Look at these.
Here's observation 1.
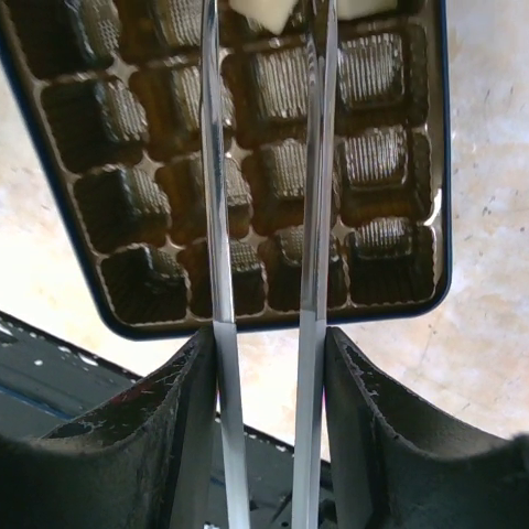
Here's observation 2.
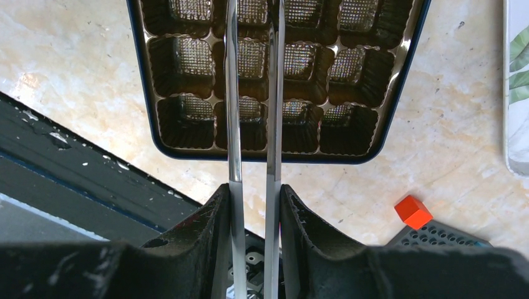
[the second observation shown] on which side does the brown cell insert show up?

Right

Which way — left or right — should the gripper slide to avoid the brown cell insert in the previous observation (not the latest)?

Left

